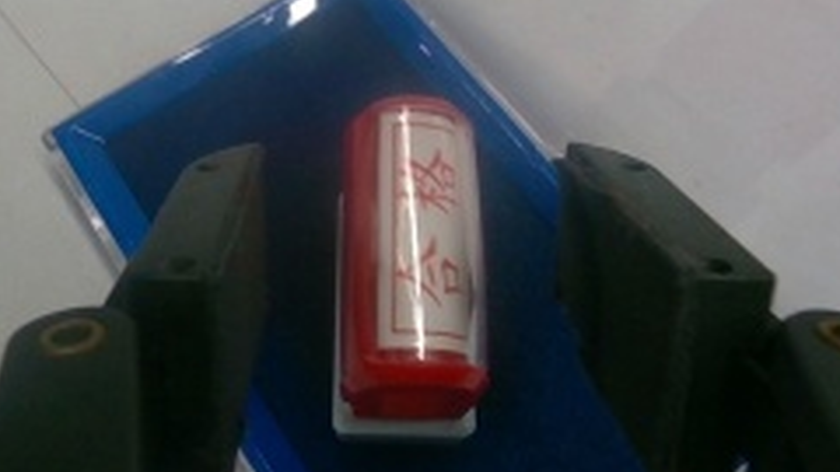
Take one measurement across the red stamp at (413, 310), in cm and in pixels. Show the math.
True size ≈ 5.8 cm
Edges: (413, 96), (413, 435)
Size in pixels = 435 - 96 = 339 px
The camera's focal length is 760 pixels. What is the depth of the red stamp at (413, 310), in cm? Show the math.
Distance from the camera = focal length × true size / size in pixels = 760 × 5.8 / 339 = 13.0 cm
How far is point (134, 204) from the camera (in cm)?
15.7
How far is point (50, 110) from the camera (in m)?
0.185
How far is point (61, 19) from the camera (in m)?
0.196
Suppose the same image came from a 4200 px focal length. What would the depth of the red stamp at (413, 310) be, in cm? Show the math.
Distance from the camera = focal length × true size / size in pixels = 4200 × 5.8 / 339 = 71.9 cm
